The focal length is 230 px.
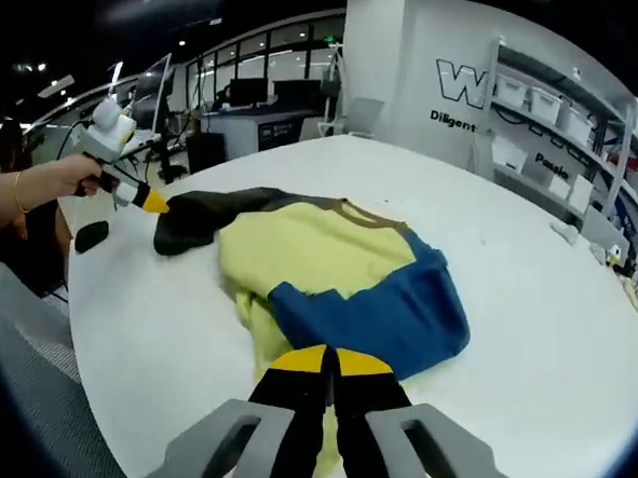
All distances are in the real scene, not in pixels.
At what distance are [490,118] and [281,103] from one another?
273.3cm

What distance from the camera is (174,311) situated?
8.46 inches

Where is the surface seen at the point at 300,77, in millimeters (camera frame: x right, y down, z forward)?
(-323, -2658, 3046)

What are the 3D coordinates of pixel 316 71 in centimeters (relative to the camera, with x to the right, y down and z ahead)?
(-5.7, -262.4, 287.1)

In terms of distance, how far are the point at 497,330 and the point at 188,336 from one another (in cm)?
36.3

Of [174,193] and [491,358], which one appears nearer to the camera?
[491,358]

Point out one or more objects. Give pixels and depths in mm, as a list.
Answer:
- blue sleeve (384, 313): 219 mm
- grey sleeve (201, 213): 322 mm

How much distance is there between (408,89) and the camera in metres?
1.99

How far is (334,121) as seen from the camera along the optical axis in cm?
229.3

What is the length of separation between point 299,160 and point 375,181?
24.3cm

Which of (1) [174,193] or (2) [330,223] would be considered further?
(1) [174,193]

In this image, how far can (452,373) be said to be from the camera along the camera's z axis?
172mm

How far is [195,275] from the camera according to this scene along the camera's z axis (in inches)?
10.36

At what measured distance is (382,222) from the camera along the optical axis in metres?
0.38

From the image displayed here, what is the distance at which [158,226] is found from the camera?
0.29 metres

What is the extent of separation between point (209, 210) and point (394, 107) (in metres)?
2.44

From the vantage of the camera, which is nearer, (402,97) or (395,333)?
(395,333)

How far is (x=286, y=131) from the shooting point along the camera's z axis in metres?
2.13
